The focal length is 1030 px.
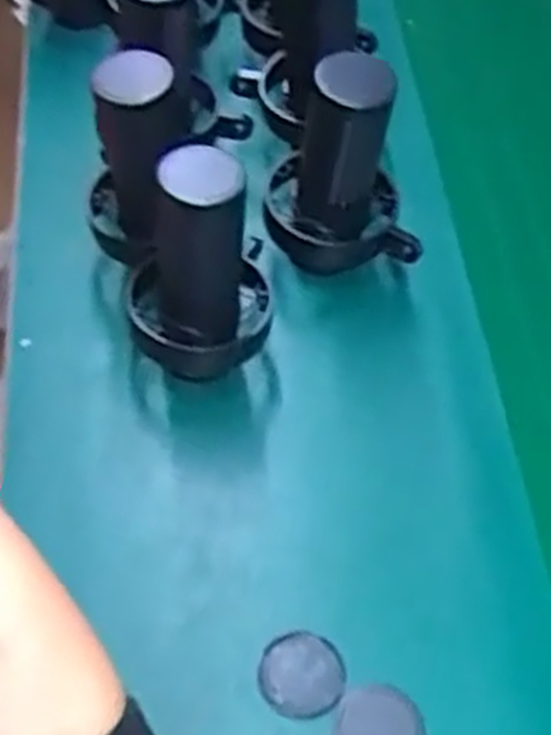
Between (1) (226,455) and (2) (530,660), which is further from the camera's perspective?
(1) (226,455)

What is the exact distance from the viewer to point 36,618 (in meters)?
0.390

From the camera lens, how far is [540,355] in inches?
43.03

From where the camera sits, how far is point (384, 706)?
23.27 inches

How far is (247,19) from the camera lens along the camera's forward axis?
0.885 meters

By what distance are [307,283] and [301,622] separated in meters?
0.276

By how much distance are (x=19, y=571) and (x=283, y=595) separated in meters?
0.273

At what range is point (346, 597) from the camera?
63.6 centimetres

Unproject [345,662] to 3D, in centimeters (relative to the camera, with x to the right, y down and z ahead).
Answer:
(4.1, 17.4, 60.9)

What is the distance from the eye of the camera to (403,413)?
723 mm

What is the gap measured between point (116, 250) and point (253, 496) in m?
0.200

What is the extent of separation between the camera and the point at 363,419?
73.5 cm

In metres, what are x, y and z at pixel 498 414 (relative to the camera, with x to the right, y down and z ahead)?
(0.150, 0.032, 0.702)

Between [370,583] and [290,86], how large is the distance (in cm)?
40.0

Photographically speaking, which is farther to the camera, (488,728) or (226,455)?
(226,455)

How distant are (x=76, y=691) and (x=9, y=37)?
1.404m

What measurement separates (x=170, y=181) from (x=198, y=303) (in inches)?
4.06

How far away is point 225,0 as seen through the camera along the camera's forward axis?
904 millimetres

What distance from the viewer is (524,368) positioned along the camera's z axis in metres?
1.102

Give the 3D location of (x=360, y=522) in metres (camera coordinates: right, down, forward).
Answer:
(0.056, 0.102, 0.676)
